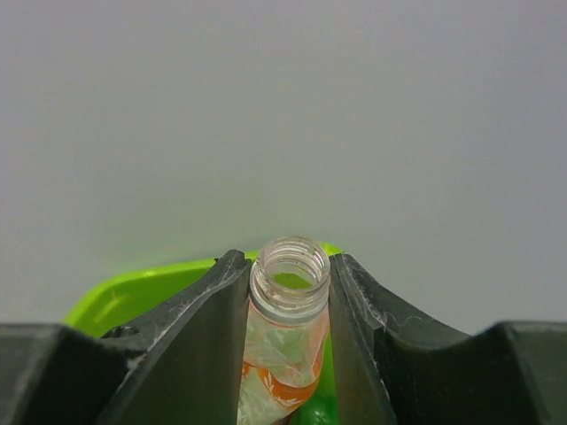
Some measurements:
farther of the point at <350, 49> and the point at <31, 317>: the point at <31, 317>
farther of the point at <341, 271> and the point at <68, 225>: the point at <68, 225>
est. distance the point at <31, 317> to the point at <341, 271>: 49.5 cm
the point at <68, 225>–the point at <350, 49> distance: 36.7 cm
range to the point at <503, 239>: 51.8 cm
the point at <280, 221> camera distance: 46.8 cm
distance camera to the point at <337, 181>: 45.7 cm
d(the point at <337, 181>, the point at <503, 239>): 25.8 cm
